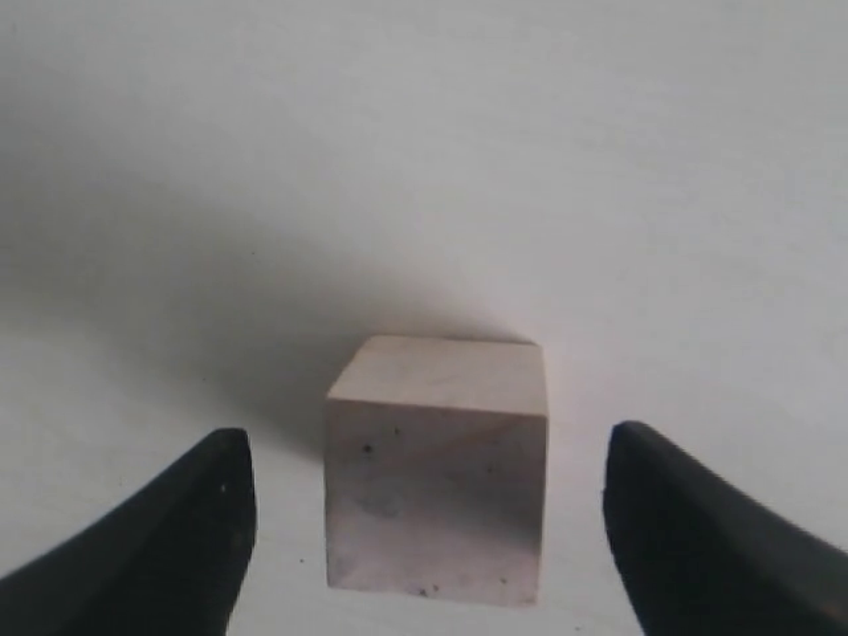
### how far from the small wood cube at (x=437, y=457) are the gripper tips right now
Roughly 0.7 cm.

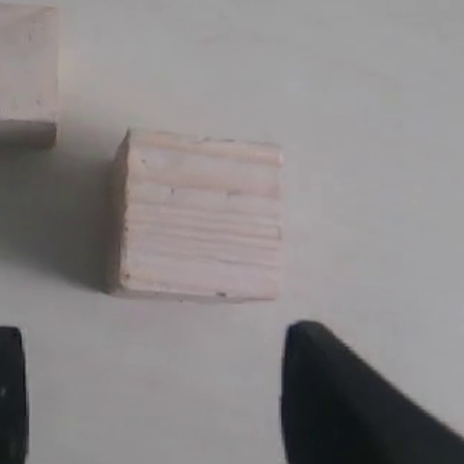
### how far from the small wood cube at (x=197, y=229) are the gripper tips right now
Roughly 10.1 cm.

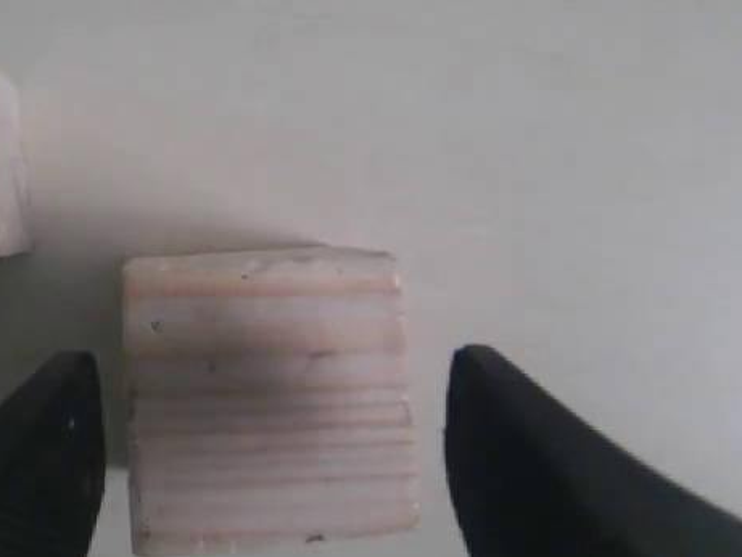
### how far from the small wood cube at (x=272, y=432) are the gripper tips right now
Roughly 1.9 cm.

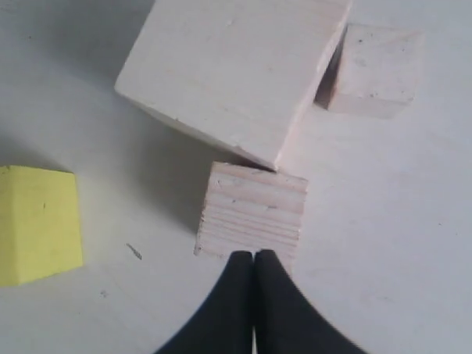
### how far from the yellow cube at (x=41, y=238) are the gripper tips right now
Roughly 14.7 cm.

